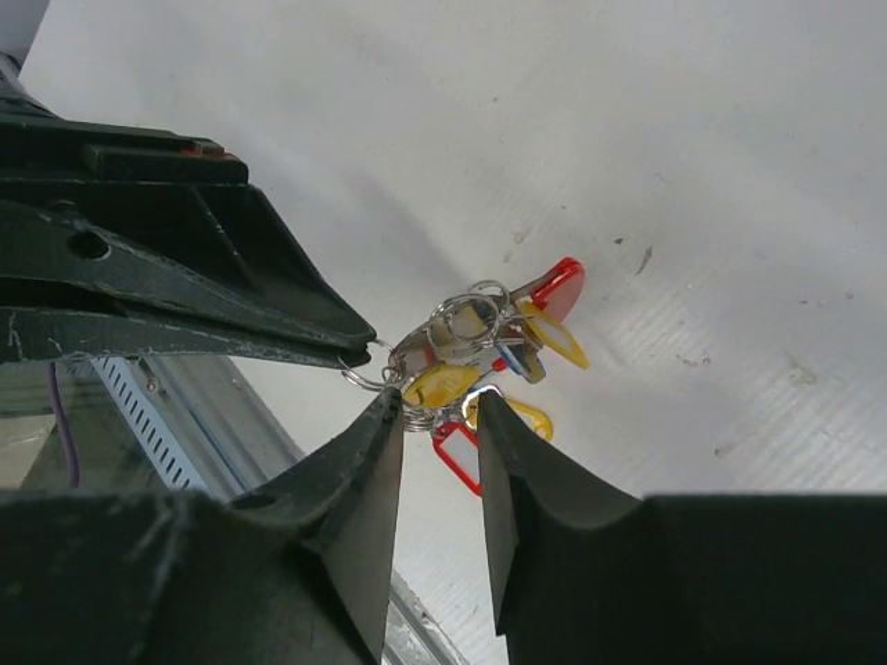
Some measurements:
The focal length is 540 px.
remaining stroke from fingertips to the yellow tag located at 441,384 (mm):
20
the red tag located at 453,439 side-to-side offset from the gripper axis (mm; count left as positive):
-6
